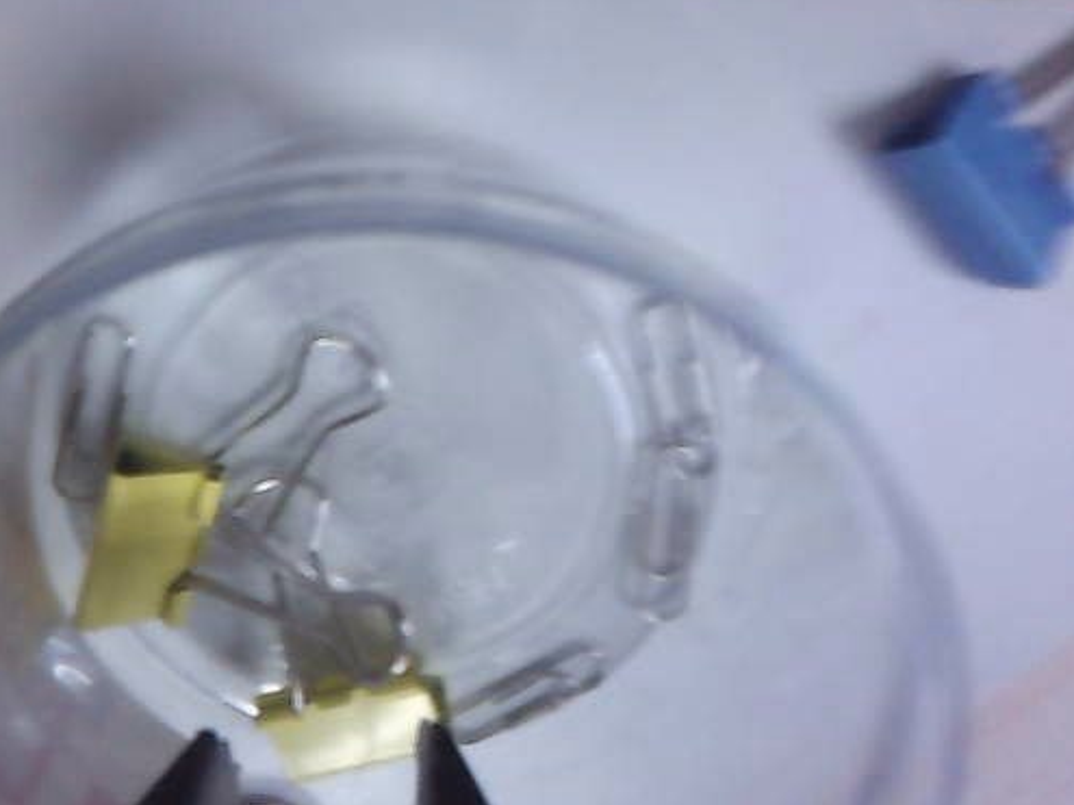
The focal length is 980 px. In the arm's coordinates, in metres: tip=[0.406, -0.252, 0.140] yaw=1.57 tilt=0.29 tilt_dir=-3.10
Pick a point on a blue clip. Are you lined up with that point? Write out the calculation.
Blue clip: at (981, 179)
Where the gripper would land: (368, 534)
Gap right in the image ≈ 0.079 m
Gap up in the image ≈ 0.055 m
Image right, in the arm's axes = (cos(yaw), sin(yaw)) = (cos(1.57), sin(1.57)) = (0.001, 1.000)
Image up, in the arm's axes = (-sin(yaw), cos(yaw)) = (-1.000, 0.001)
Move = gap right × image right + gap up × image up = 0.079 × (0.001, 1.000) + 0.055 × (-1.000, 0.001) = (-0.055, 0.079) m
Target = tip + move = (0.406, -0.252) + (-0.055, 0.079) = (0.351, -0.173) m
Distance to move = √((-0.055)² + 0.079²) = 0.096 m
Lined up (within 0.02 m)? 0.096 ≥ 0.02, so no
